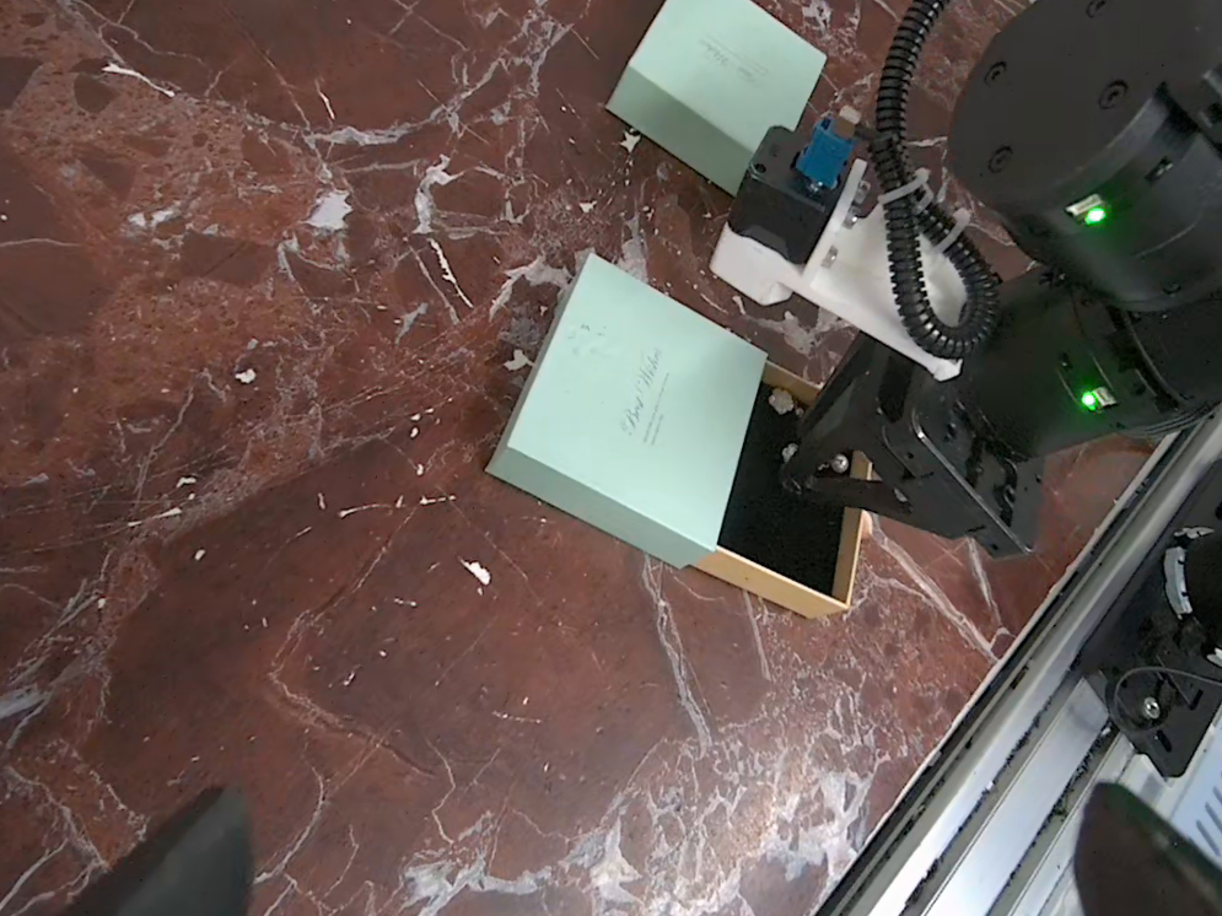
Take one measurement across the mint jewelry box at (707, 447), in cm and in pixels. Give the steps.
True size ≈ 16.2 cm
Edge pixels: (537, 362), (865, 526)
Apparent size = √((865 - 537)² + (526 - 362)²) = 367 px
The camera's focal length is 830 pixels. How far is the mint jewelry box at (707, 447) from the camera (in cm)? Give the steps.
Distance = focal length × true size / apparent size = 830 × 16.2 / 367 = 36.6 cm
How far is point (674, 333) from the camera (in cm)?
35.9
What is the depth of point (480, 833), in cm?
29.2
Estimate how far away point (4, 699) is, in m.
0.26
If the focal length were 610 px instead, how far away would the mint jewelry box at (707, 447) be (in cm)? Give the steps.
Distance = focal length × true size / apparent size = 610 × 16.2 / 367 = 26.9 cm
